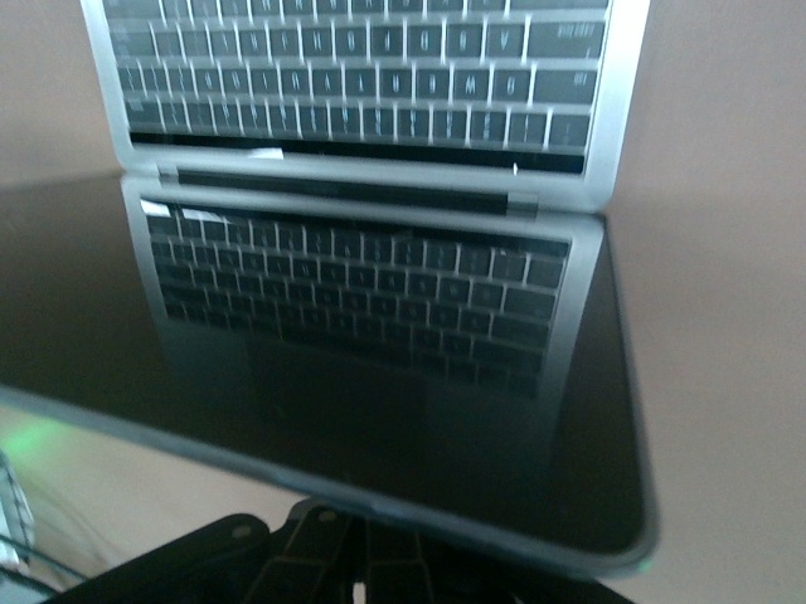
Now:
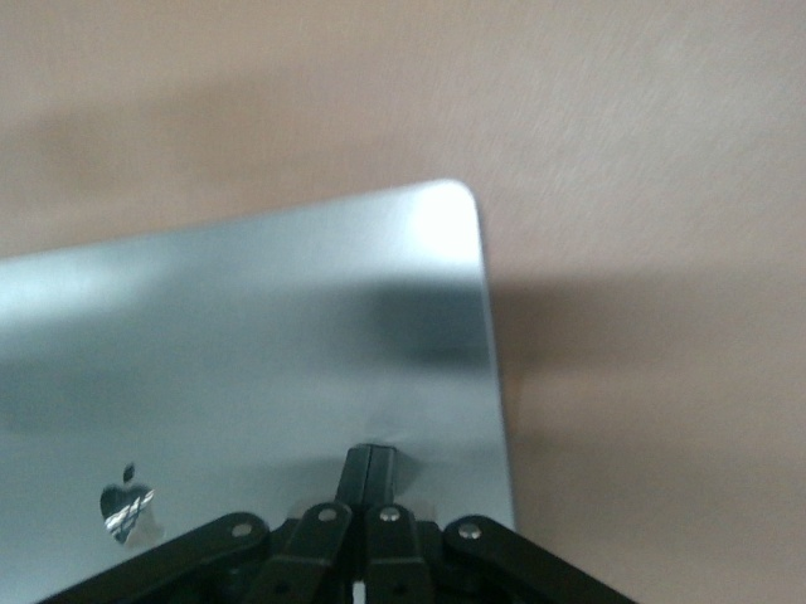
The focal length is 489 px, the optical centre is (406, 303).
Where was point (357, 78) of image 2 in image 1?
out of view
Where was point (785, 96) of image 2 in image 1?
out of view
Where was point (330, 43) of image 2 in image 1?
out of view
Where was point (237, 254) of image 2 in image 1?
out of view
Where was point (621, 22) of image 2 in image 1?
out of view
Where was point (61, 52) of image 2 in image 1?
out of view
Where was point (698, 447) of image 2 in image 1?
out of view
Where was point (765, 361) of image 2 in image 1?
out of view
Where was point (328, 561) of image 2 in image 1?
on the gripper
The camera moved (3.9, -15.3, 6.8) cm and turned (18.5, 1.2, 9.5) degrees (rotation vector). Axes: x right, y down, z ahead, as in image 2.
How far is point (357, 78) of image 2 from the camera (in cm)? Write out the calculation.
Same point in image 1: out of view, so can't triangulate
Depth by eye ≈ 15.9 cm
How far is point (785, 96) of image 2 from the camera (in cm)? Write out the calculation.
Same point in image 1: out of view, so can't triangulate
Depth by eye ≈ 13.0 cm
